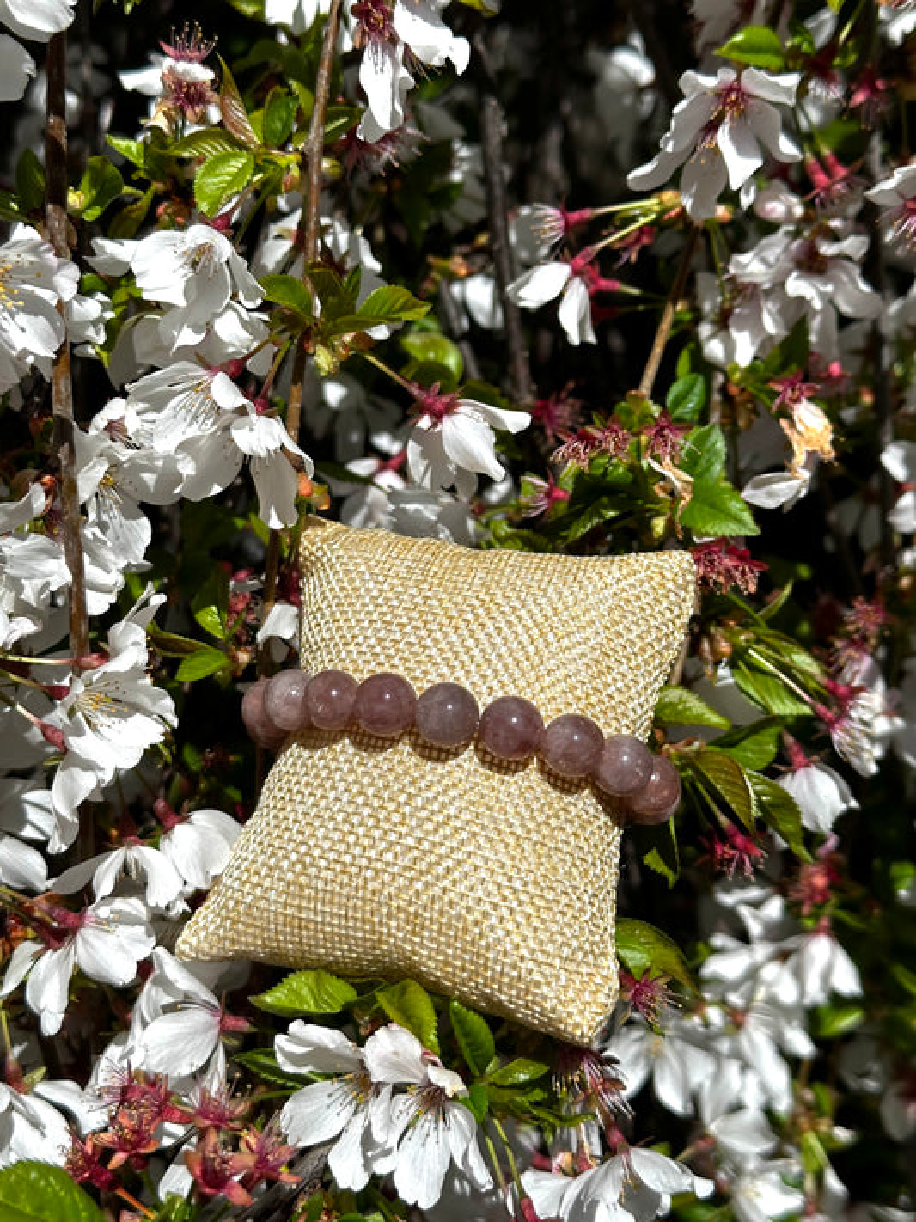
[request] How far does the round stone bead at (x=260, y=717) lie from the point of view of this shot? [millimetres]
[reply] 326 millimetres
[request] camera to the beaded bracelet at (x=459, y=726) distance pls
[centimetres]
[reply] 30.5 centimetres
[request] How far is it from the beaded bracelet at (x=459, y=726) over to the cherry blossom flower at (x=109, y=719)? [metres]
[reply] 0.067 metres
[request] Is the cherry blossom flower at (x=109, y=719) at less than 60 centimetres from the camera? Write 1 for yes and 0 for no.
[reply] 1
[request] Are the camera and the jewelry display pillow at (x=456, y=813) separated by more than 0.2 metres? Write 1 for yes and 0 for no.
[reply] 1
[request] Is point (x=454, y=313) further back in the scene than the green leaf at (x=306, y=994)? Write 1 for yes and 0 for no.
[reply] 1
